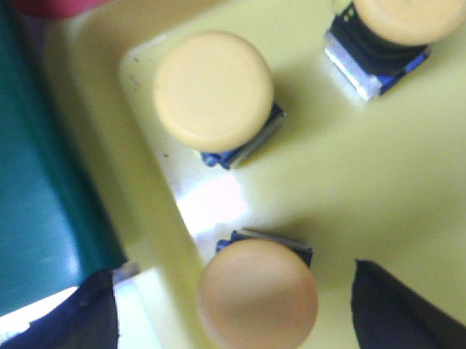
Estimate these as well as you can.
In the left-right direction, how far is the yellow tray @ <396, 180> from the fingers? 7.6 centimeters to the right or so.
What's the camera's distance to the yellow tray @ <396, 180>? That's 20.6 centimeters.
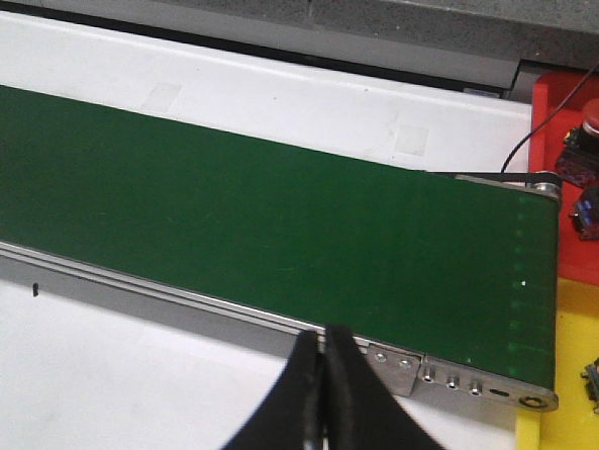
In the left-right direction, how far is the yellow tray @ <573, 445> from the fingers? 16.5 centimeters to the right or so.
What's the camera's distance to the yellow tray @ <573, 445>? That's 33.5 centimeters.
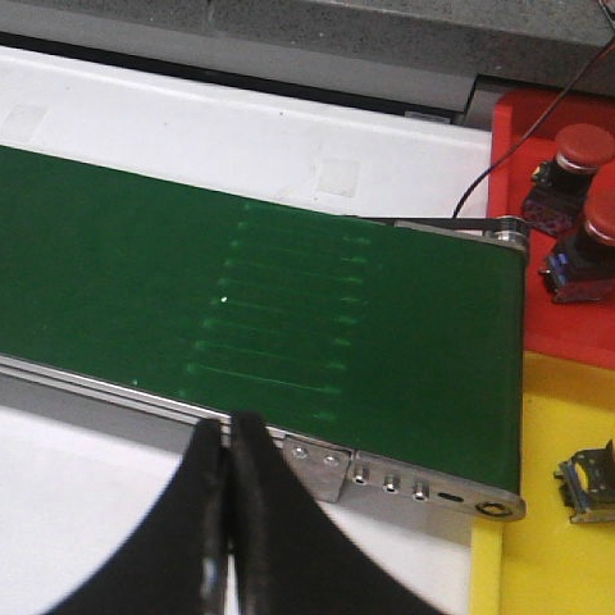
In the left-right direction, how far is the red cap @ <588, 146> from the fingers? 23.0 centimeters to the right or so.
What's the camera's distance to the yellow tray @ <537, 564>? That's 33.5 centimeters.
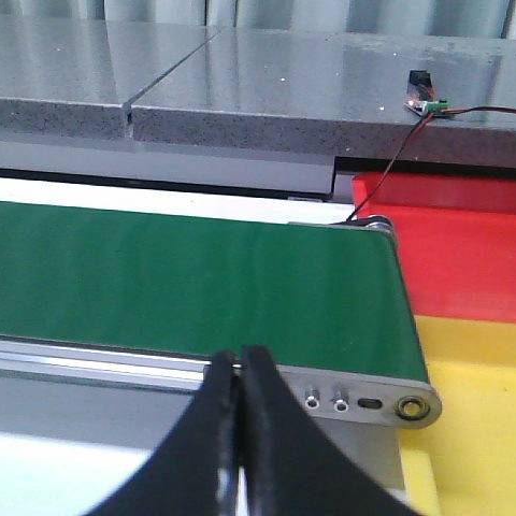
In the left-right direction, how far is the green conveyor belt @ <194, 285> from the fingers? 2.9 centimeters to the left or so.
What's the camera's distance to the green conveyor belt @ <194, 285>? That's 32.0 centimeters.
